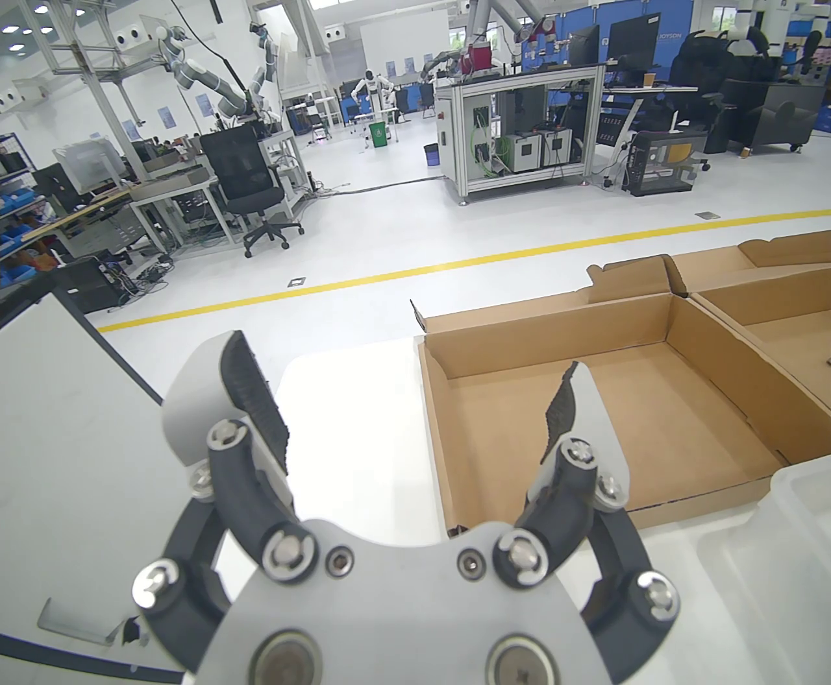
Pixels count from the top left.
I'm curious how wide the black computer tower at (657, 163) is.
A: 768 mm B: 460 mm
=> B: 460 mm
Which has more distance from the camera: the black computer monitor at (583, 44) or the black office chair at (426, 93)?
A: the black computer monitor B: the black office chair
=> B: the black office chair
